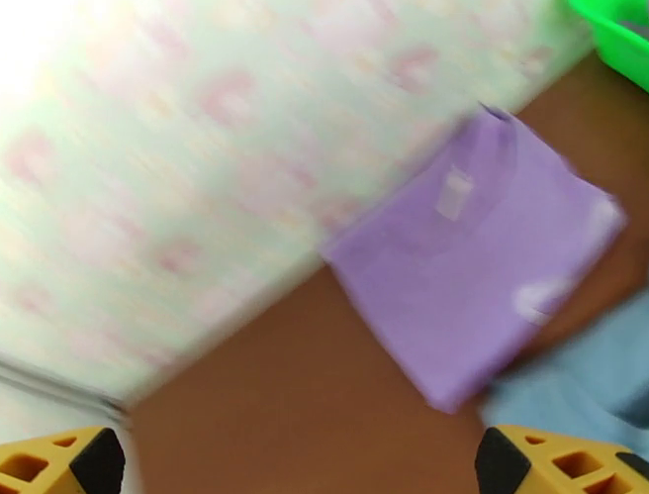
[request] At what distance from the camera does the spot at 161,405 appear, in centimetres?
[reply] 48.6 cm.
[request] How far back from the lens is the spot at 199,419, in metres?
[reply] 0.447 m.
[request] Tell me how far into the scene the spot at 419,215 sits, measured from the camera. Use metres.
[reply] 0.401 m.
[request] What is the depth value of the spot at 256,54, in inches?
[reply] 12.4 in.
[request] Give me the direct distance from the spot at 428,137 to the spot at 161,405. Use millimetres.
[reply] 467 mm.
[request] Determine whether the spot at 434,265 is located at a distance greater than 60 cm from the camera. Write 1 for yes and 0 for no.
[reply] 0
